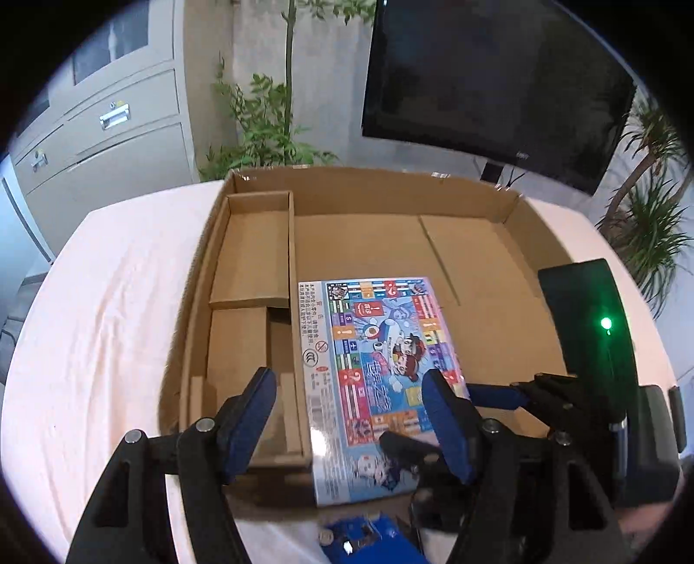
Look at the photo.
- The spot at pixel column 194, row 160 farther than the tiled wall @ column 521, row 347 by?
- Not in this picture.
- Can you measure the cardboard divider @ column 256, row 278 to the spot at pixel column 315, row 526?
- Around 22.0 centimeters.
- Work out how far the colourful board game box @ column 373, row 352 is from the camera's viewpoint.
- Around 21.3 centimeters.
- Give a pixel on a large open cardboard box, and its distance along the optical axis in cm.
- column 477, row 243, 36.4 centimeters
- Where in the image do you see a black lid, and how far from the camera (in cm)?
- No black lid visible.
